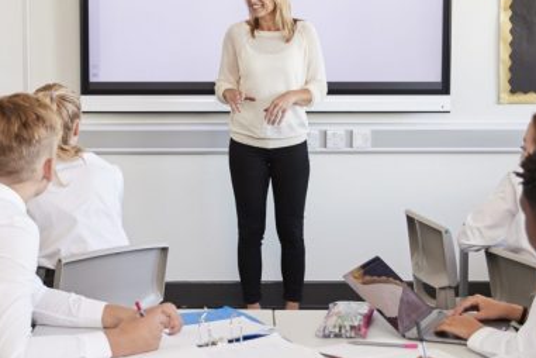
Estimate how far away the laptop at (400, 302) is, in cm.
232.8
